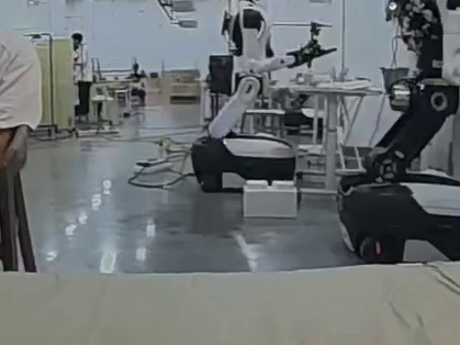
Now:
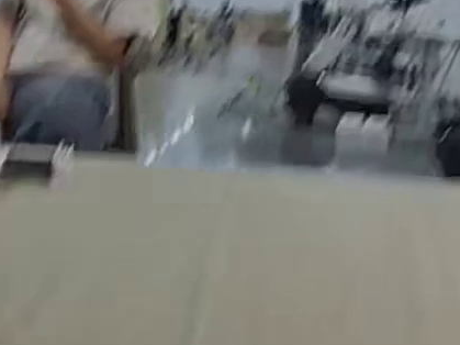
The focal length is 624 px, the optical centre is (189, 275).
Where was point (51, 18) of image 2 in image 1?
out of view
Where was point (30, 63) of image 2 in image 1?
out of view
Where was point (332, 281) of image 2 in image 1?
out of view
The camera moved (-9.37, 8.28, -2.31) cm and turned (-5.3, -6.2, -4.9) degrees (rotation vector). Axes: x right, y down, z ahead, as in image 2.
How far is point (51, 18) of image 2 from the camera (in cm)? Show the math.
Same point in image 1: out of view, so can't triangulate
Depth by eye ≈ 156.1 cm
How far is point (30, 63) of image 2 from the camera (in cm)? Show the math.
Same point in image 1: out of view, so can't triangulate
Depth by eye ≈ 150.5 cm
